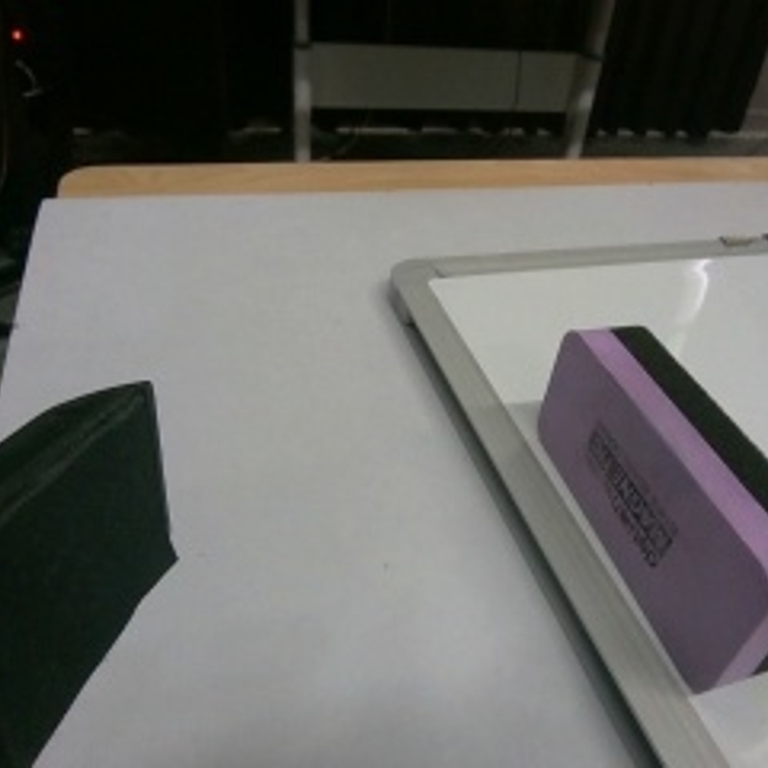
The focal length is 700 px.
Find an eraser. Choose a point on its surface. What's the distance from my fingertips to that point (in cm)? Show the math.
Where the fingertips would meet: pixel (494, 430), depth ≈ 11.4 cm
Eraser: pixel (731, 558), depth ≈ 17.0 cm
Ahead = object depth - fingertip depth = 17.0 - 11.4 = 5.6 cm
Right of the fingertips ≈ 6.3 cm
Down from the fingertips ≈ 3.5 cm
Distance = sqrt(ahead^2 + right^2 + down^2) = sqrt(5.6^2 + 6.3^2 + 3.5^2) = 9.1 cm
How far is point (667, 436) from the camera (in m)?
0.193
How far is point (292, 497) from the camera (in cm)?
23.6
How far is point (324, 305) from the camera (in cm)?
33.0
